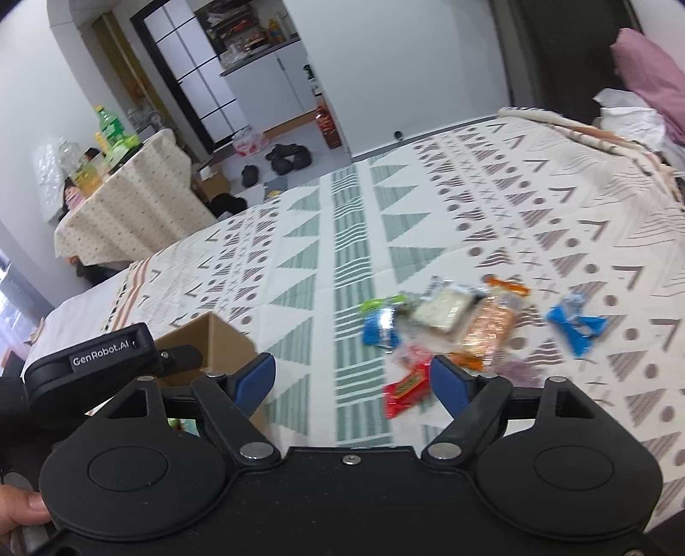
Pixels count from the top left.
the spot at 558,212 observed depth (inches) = 13
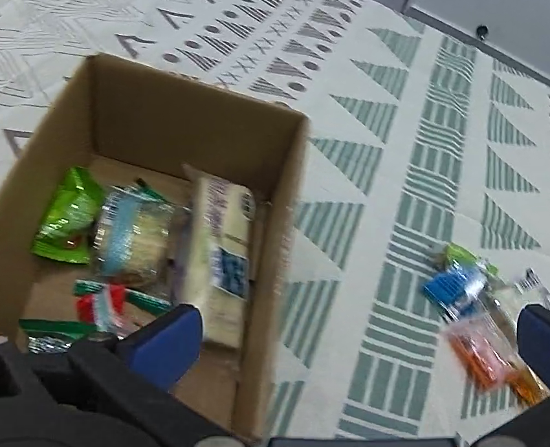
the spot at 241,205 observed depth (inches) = 12
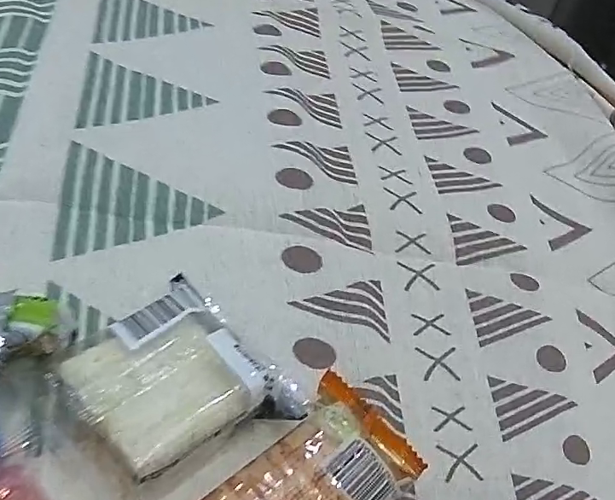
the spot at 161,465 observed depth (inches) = 7
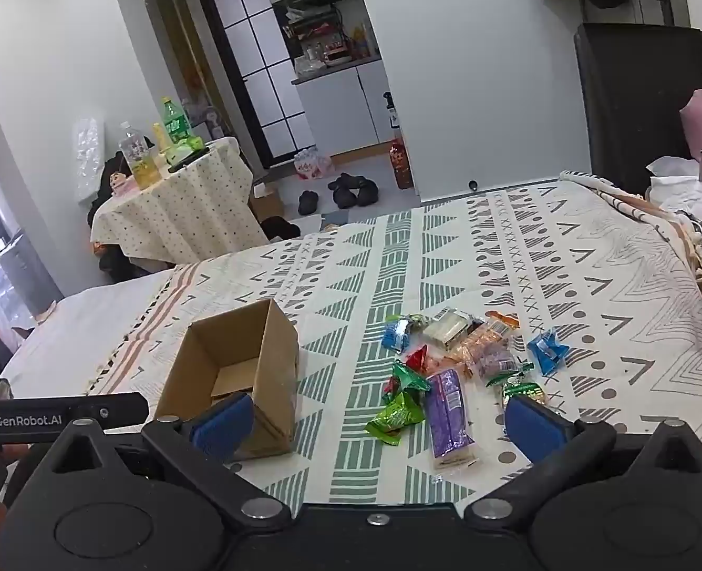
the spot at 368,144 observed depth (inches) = 110
